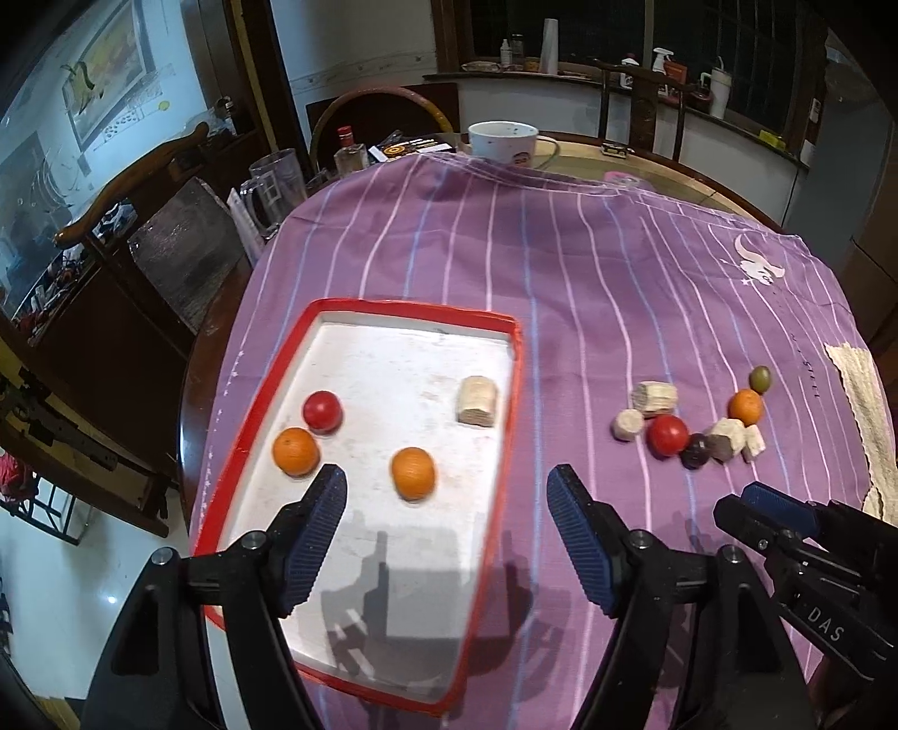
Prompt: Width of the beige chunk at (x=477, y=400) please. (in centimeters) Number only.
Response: 3.0

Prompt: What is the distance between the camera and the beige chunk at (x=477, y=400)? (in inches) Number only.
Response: 9.6

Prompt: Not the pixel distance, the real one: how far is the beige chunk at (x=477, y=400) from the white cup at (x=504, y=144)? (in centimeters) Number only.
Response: 36.4

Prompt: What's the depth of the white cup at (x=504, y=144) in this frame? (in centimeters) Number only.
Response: 38.4

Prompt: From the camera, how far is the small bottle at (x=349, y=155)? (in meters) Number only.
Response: 0.533

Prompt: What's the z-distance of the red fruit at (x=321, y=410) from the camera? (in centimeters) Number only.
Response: 25.0

